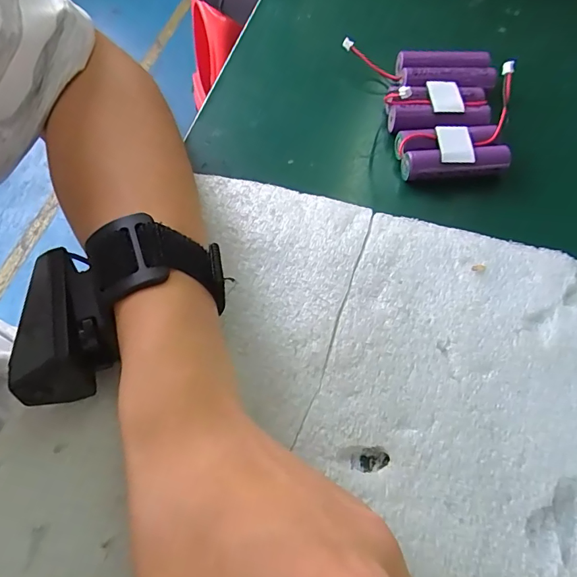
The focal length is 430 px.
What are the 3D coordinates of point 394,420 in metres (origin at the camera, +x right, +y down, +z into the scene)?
(0.050, 0.062, 0.203)

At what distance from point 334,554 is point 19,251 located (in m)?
1.220

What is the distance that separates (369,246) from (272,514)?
0.519 ft

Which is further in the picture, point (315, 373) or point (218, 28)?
point (218, 28)

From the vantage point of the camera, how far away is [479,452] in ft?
0.646

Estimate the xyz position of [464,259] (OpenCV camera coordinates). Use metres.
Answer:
(0.099, -0.016, 0.243)

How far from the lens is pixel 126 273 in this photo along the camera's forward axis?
0.553ft

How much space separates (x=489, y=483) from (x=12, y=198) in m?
1.350

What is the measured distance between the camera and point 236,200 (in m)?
0.263

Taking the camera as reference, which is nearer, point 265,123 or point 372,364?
point 372,364

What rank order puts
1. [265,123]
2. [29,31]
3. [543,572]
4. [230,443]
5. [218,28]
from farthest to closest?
[218,28] > [265,123] > [29,31] > [543,572] > [230,443]

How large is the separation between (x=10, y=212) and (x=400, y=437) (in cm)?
128.4

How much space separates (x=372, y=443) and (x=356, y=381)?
0.029m

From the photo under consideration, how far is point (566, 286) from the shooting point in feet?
0.775

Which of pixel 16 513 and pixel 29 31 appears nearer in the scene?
pixel 16 513

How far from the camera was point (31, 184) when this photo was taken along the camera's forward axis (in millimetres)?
1209

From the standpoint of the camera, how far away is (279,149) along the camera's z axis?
294mm

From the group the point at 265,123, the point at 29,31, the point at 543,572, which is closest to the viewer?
the point at 543,572

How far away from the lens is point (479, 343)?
8.63 inches

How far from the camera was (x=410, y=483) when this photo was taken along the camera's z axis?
0.626ft

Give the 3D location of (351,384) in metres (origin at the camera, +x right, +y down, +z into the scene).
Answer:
(0.030, 0.047, 0.209)

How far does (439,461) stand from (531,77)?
0.319 m

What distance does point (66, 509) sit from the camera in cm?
18.0
